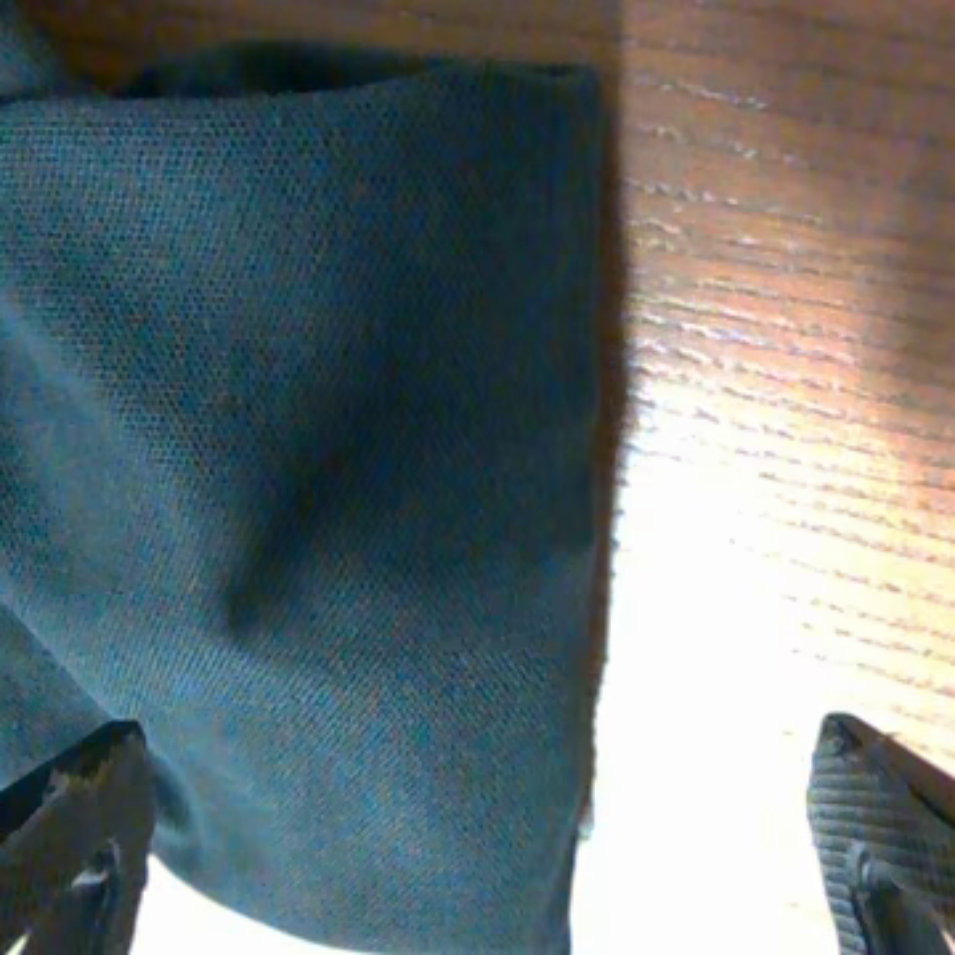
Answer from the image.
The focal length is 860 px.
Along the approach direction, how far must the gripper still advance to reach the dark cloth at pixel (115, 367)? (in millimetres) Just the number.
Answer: 39
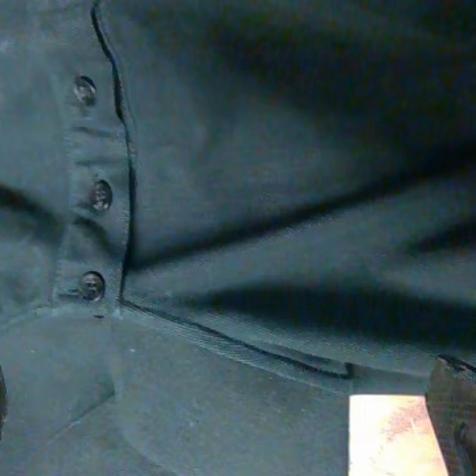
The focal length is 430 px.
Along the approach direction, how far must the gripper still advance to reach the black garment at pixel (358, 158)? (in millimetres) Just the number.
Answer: 91
